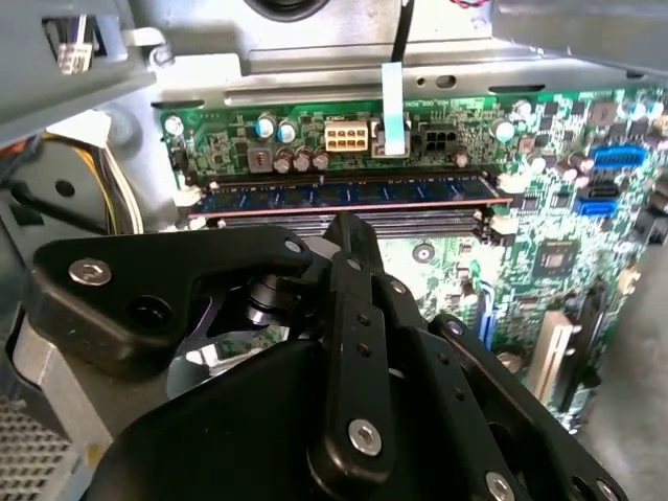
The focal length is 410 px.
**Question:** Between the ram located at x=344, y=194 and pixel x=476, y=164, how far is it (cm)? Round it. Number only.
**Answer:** 7

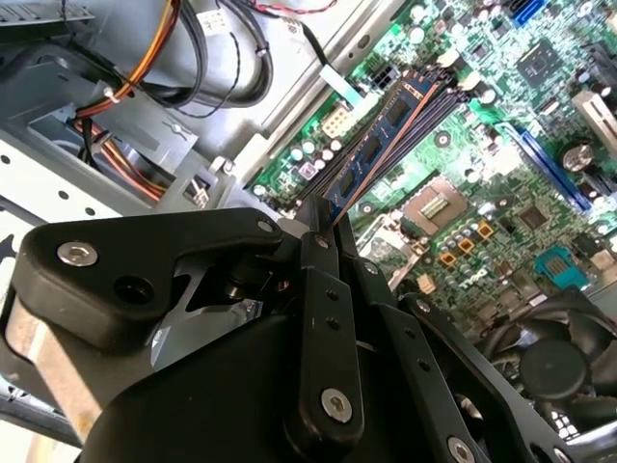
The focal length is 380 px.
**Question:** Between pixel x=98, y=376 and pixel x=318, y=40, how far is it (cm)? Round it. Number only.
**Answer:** 25

